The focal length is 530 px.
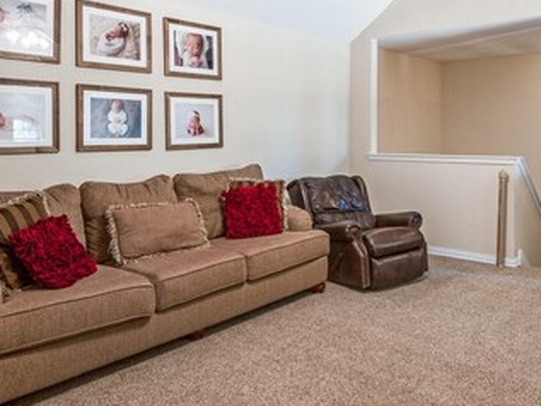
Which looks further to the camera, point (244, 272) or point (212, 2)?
point (212, 2)

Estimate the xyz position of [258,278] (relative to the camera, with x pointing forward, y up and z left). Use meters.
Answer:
(3.77, -0.51, 0.07)

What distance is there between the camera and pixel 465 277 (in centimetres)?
459

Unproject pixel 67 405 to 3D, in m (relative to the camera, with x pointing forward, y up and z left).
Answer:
(2.79, -0.95, 0.95)

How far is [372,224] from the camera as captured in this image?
5.01 m

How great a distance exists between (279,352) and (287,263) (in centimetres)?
83

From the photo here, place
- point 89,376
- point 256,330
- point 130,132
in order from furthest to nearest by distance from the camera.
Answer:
point 130,132 → point 256,330 → point 89,376

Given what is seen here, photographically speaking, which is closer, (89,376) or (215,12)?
(89,376)

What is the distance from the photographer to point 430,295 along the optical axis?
162 inches

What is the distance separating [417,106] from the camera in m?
7.24

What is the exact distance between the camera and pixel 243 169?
4722 millimetres

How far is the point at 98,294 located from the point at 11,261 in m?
0.51

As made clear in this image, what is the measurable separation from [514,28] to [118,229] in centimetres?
417

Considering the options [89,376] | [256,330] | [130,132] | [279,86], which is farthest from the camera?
[279,86]

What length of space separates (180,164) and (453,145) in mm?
4745

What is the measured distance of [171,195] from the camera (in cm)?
407

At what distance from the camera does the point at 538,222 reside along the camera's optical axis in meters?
5.57

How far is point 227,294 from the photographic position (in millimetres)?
3590

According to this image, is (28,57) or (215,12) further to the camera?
(215,12)

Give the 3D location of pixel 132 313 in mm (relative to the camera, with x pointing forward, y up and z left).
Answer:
(3039, -576, 723)

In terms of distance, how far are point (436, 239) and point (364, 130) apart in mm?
1481

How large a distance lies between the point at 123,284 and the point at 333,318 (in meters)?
1.47

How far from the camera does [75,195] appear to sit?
3703mm
